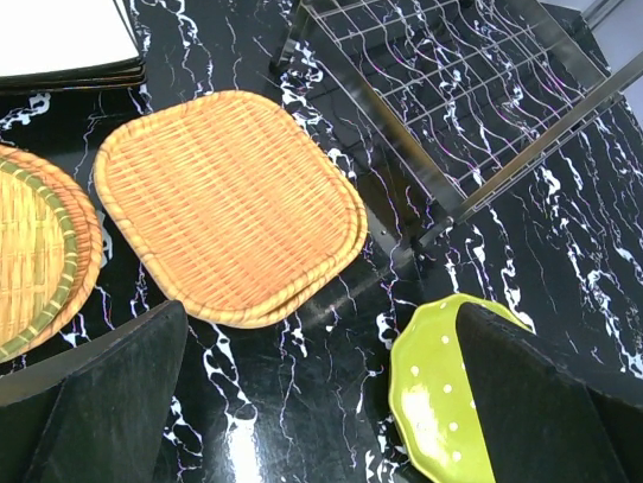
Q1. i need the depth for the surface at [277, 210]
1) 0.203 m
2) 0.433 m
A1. 2

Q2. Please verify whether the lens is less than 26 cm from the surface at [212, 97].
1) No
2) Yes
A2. 1

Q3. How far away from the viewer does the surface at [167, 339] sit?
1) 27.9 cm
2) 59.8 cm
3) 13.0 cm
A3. 3

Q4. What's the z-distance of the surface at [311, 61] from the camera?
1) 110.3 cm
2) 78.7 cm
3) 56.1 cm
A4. 3

